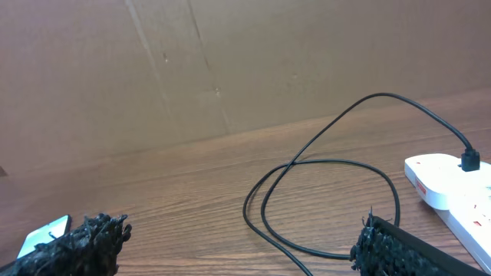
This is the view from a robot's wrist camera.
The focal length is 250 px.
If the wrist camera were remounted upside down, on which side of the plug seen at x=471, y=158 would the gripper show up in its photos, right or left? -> right
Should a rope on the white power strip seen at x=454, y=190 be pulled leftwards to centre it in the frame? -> yes
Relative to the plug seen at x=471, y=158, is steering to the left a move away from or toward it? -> away from
